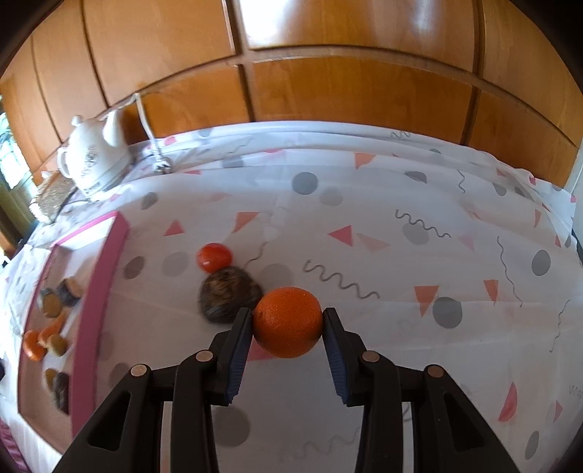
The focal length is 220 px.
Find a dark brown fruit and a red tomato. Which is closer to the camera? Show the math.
Dark brown fruit: pixel (228, 297), depth ≈ 15.0 cm
Red tomato: pixel (214, 257), depth ≈ 17.8 cm
Compare the depths: 15.0 < 17.8
Closer to the camera: dark brown fruit
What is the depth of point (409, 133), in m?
0.285
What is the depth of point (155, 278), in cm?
19.2
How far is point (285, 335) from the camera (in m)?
0.102
